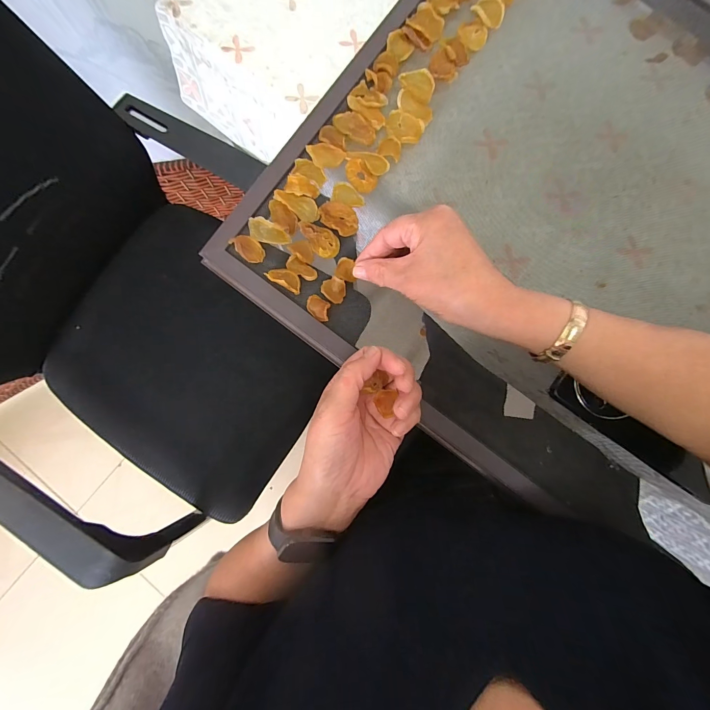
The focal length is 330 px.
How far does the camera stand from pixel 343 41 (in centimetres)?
33.4

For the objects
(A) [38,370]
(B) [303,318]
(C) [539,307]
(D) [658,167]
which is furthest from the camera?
(A) [38,370]

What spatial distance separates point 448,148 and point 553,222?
0.410 feet

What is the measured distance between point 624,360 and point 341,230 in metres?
0.238

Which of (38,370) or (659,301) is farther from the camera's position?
(38,370)

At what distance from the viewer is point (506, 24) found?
330 millimetres

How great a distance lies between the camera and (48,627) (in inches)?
46.76

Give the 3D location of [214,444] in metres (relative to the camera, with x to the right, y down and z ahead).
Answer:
(-0.249, 0.159, 0.578)

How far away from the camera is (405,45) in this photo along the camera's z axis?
302 mm

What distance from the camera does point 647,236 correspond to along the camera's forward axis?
12.32 inches

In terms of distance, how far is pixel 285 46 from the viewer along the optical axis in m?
0.333

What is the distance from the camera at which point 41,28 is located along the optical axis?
1.626ft

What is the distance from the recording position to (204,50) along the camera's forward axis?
34.3 centimetres

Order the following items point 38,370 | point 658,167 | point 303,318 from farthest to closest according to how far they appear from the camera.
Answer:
point 38,370
point 658,167
point 303,318

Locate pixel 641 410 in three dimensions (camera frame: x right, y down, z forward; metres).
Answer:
(0.197, 0.038, 0.224)

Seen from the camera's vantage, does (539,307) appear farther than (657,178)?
No

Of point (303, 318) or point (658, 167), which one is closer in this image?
point (303, 318)

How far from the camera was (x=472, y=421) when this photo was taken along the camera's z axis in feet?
2.076

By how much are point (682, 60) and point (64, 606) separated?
2063 millimetres

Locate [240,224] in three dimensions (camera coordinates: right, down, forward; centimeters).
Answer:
(-10.5, -11.9, 29.9)

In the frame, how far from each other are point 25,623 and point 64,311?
1.277 m

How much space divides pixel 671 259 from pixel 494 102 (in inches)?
9.06

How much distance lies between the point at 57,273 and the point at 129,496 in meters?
0.782
